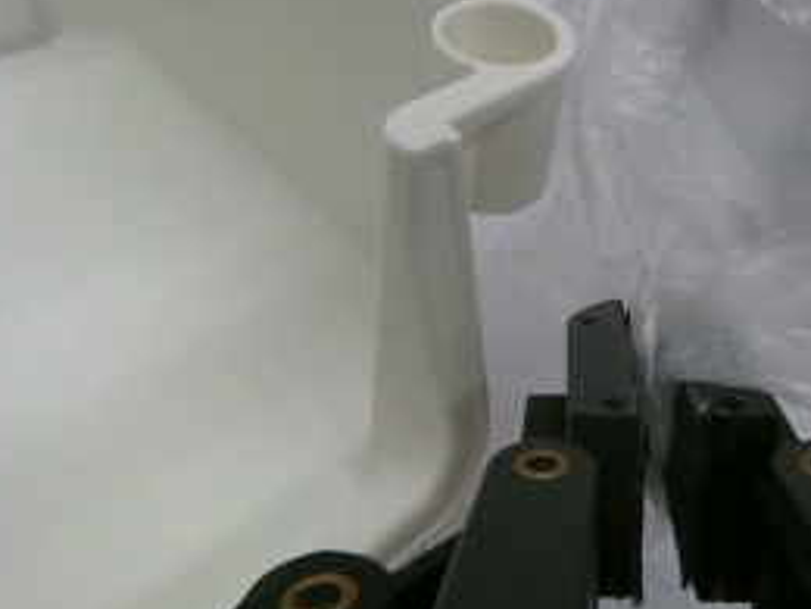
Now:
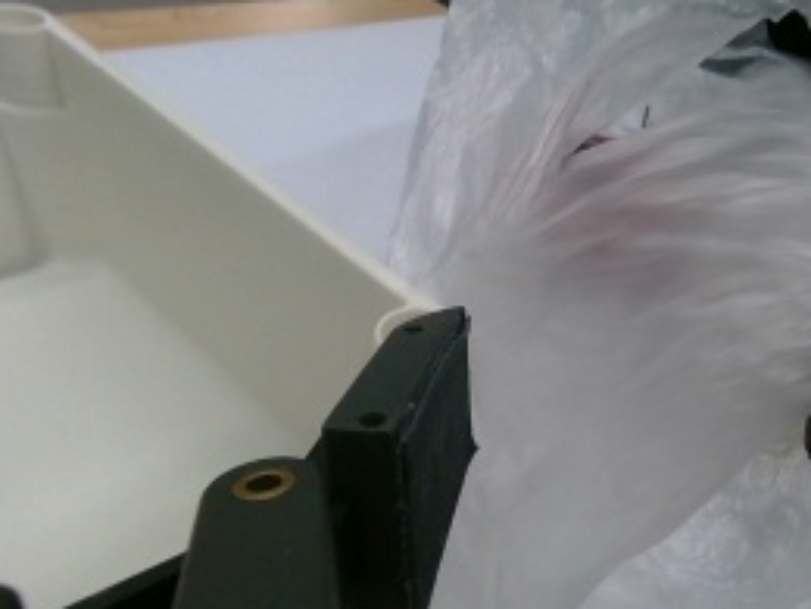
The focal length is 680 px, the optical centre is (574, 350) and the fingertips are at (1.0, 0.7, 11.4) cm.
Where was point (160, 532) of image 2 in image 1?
[199, 368]
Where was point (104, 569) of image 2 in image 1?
[127, 401]
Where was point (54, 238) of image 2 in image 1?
[62, 7]
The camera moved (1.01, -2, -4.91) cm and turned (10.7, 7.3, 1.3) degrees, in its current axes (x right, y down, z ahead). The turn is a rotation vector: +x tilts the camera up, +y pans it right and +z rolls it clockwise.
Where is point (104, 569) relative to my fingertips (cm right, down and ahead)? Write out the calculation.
Match in image 1: (127, 401)
Lens distortion: small
Corrected for the turn = (127, 401) rotated by (-10.7, -7.3, -1.3) degrees = (-26, 557)
Disparity in x = -26 - 104 = -130 px
Pixels from centre = -26 - 574 = -600 px
Depth = (focal length * move right - pixels from centre * move ahead) / disparity = (680 * 1.01 - (-600) * (-4.91)) / (-130) = (686.8 - 2946) / (-130) = -2259.2 / (-130) = 17.4 cm
Right of the camera: about -12.2 cm
Down from the camera: about 5.7 cm
From the fingertips = (right, down, depth) - fingertips = (-12.2, 5.7, 17.4) - (1.0, 0.7, 11.4) = (-13.2, 5.0, 6.0) cm
Between the fingers? no
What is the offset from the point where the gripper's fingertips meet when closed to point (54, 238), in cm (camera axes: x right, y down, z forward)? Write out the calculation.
Match in image 1: (62, 7)
Lens distortion: small
Corrected for the turn = (62, 7) rotated by (-10.7, -7.3, -1.3) degrees = (-48, 139)
Disparity in x = -48 - 54 = -102 px
Pixels from centre = -48 - 574 = -622 px
Depth = (focal length * move right - pixels from centre * move ahead) / disparity = (680 * 1.01 - (-622) * (-4.91)) / (-102) = (686.8 - 3054.02) / (-102) = -2367.22 / (-102) = 23.2 cm
Right of the camera: about -18.0 cm
Down from the camera: about -3.8 cm
From the fingertips = (right, down, depth) - fingertips = (-18.0, -3.8, 23.2) - (1.0, 0.7, 11.4) = (-19.0, -4.5, 11.8) cm
Between the fingers? no
